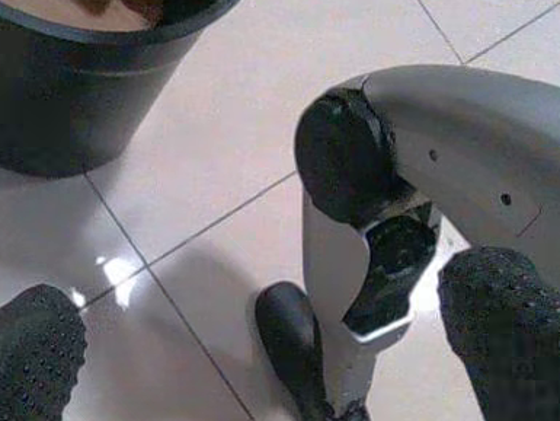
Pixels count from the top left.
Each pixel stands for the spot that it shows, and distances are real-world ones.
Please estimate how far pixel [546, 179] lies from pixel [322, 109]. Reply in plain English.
The direct distance between pixel [546, 179] and pixel [322, 109] works out to 5.4 inches.
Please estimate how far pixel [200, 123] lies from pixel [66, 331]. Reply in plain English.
The direct distance between pixel [200, 123] and pixel [66, 331] works out to 23.8 inches.
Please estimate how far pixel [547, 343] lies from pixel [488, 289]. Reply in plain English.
The direct distance between pixel [547, 343] and pixel [488, 289] works out to 0.7 inches.
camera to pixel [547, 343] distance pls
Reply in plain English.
Along the camera's viewing axis, pixel [547, 343] is 3.1 inches out.
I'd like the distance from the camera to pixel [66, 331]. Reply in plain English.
Looking through the camera, pixel [66, 331] is about 3.7 inches away.
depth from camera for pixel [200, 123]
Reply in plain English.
The distance between the lens and pixel [200, 123] is 26.9 inches.
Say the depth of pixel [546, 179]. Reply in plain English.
The depth of pixel [546, 179] is 9.6 inches.
